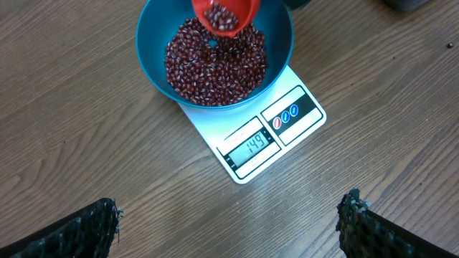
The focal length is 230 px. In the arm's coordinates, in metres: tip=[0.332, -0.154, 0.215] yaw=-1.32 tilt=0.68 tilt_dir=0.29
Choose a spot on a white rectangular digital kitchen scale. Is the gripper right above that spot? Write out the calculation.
White rectangular digital kitchen scale: at (251, 132)
Where the gripper would land: (234, 192)
Gap right in the picture ≈ 0.023 m
Gap up in the picture ≈ 0.077 m
Picture right, in the arm's axes = (cos(yaw), sin(yaw)) = (cos(-1.32), sin(-1.32)) = (0.248, -0.969)
Picture up, in the arm's axes = (-sin(yaw), cos(yaw)) = (0.969, 0.248)
Move = gap right × picture right + gap up × picture up = 0.023 × (0.248, -0.969) + 0.077 × (0.969, 0.248) = (0.080, -0.003) m
Target = tip + move = (0.332, -0.154) + (0.080, -0.003) = (0.412, -0.157) m
Distance to move = √(0.080² + (-0.003)²) = 0.080 m
Lined up (within 0.02 m)? 0.080 ≥ 0.02, so no
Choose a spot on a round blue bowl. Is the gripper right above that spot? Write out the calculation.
Round blue bowl: at (165, 14)
Where the gripper would land: (234, 192)
Gap right in the picture ≈ -0.082 m
Gap up in the picture ≈ 0.208 m
Picture right, in the arm's axes = (cos(yaw), sin(yaw)) = (cos(-1.32), sin(-1.32)) = (0.248, -0.969)
Picture up, in the arm's axes = (-sin(yaw), cos(yaw)) = (0.969, 0.248)
Move = gap right × picture right + gap up × picture up = -0.082 × (0.248, -0.969) + 0.208 × (0.969, 0.248) = (0.181, 0.131) m
Target = tip + move = (0.332, -0.154) + (0.181, 0.131) = (0.513, -0.023) m
Distance to move = √(0.181² + 0.131²) = 0.223 m
Lined up (within 0.02 m)? 0.223 ≥ 0.02, so no
